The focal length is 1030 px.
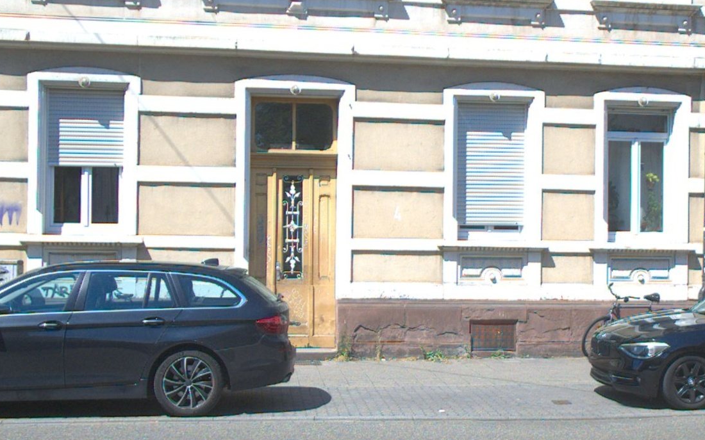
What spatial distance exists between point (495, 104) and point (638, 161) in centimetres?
247

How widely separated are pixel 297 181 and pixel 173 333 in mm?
5629

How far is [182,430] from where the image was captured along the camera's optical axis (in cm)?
946

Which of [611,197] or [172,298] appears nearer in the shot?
[172,298]

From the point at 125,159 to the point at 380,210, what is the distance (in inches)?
148

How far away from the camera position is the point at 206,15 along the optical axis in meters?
15.3

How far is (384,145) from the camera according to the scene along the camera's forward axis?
50.9 feet

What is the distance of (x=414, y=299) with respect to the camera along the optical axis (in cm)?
1543

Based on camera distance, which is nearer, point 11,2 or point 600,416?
point 600,416

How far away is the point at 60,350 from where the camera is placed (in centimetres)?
1019

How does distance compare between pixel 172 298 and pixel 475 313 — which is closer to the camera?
pixel 172 298

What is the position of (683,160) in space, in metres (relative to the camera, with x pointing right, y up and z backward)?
(5.15, 0.89, -15.91)

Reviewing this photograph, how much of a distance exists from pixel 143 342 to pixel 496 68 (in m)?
7.61

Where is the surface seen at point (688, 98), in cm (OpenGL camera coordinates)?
(524, 180, -1593)

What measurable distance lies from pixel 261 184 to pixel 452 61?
3.36m

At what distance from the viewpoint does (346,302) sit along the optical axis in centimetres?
1531

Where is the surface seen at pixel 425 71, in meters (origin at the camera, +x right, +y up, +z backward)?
(1.10, 2.13, -15.63)

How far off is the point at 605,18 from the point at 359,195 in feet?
15.1

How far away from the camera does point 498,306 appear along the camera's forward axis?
1544 cm

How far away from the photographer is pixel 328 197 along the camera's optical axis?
1567cm

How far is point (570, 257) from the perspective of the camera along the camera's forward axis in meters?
15.7

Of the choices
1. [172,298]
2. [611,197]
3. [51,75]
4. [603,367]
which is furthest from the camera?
[611,197]

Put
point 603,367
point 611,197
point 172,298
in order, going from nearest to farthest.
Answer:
point 172,298 < point 603,367 < point 611,197
